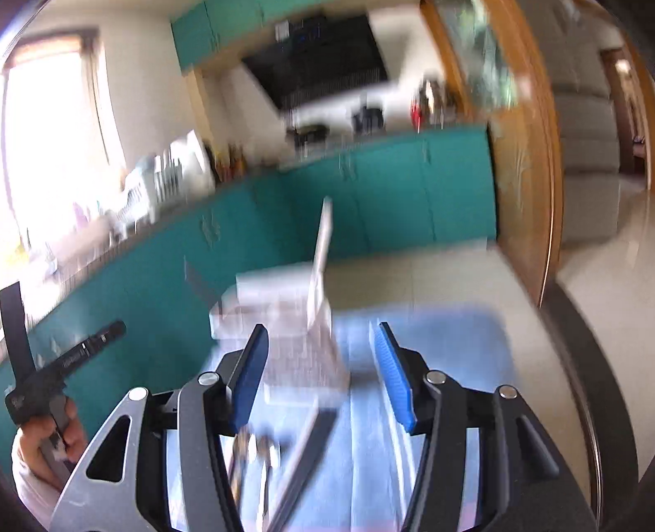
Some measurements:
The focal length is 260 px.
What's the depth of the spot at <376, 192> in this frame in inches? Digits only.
56.3
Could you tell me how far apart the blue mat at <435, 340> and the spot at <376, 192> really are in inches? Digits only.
47.6
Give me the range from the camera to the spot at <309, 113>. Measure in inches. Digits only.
67.0
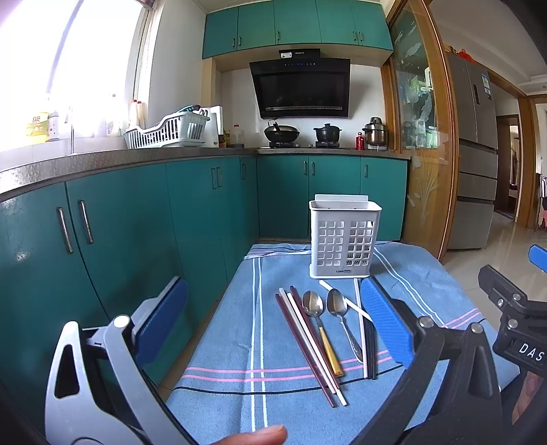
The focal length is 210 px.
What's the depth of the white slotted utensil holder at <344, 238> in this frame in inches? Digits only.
15.8
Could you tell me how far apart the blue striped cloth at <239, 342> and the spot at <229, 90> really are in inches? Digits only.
93.2
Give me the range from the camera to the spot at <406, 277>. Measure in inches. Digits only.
15.6
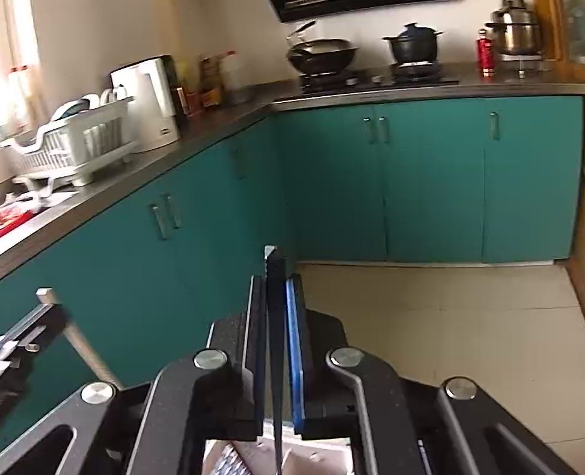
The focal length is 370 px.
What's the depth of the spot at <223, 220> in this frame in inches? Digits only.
46.6
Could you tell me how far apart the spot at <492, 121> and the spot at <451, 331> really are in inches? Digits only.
30.6
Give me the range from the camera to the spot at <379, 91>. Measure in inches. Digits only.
49.4
